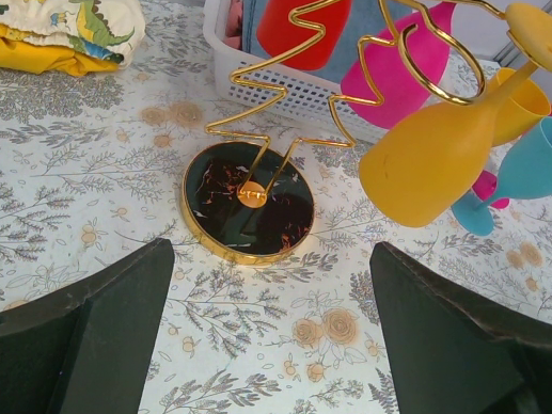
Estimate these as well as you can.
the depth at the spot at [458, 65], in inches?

Roughly 33.4 in.

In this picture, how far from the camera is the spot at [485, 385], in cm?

It's 6.9 cm away.

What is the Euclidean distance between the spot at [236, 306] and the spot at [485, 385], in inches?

Looks like 14.2 in.

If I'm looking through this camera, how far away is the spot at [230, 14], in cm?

That's 57.1 cm.

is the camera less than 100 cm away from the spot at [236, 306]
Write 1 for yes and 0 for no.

1

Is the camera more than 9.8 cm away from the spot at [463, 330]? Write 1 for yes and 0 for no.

0

